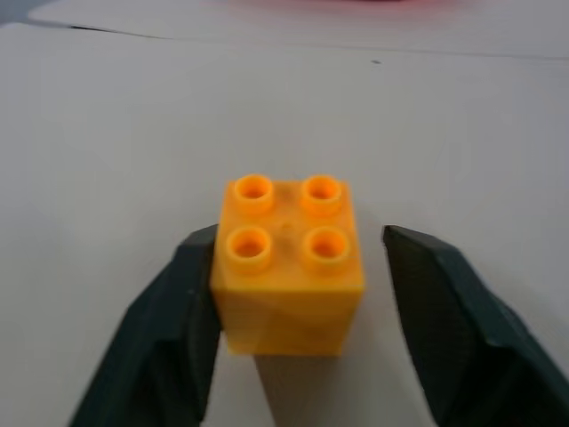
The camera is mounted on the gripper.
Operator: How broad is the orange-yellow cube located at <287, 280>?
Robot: 3.2 centimeters
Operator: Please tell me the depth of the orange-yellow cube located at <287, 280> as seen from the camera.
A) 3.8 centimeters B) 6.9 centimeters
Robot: B)
